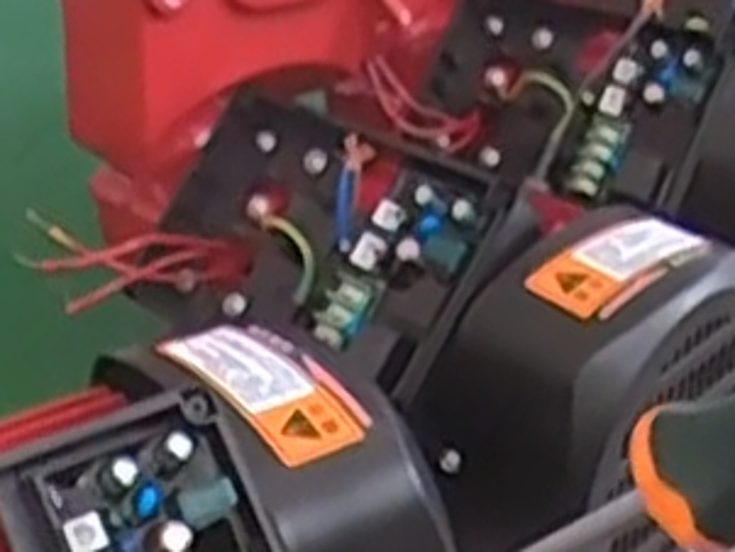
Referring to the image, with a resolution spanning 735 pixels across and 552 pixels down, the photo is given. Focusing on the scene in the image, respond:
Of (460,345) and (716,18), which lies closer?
(460,345)

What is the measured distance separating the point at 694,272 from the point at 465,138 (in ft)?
0.60

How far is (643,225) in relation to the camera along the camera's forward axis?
0.50m

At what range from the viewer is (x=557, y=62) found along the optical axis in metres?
0.65

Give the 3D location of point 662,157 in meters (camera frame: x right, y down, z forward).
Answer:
(0.114, -0.046, 0.596)

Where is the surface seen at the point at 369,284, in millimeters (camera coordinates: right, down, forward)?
(1, 3, 491)

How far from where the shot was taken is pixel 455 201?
485 millimetres

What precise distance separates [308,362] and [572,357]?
0.09 metres

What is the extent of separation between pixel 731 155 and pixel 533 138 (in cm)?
8.0

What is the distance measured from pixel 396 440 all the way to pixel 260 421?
0.04 meters

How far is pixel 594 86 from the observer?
620 mm

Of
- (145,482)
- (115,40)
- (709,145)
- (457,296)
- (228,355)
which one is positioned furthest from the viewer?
(709,145)

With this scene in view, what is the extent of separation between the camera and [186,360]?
0.43 metres

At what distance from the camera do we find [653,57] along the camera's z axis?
60.8cm

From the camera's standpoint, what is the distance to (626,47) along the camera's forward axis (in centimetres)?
61.2

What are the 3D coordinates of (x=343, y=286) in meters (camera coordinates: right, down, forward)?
(-0.008, 0.004, 0.495)

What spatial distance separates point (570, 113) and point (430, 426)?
184 millimetres

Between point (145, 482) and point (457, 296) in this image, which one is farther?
point (457, 296)

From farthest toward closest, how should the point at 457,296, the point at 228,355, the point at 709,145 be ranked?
the point at 709,145
the point at 457,296
the point at 228,355

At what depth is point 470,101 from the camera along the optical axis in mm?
657

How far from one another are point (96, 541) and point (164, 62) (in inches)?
8.58

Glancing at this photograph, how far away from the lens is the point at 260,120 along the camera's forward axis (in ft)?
1.78

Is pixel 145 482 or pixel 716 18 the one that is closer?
pixel 145 482
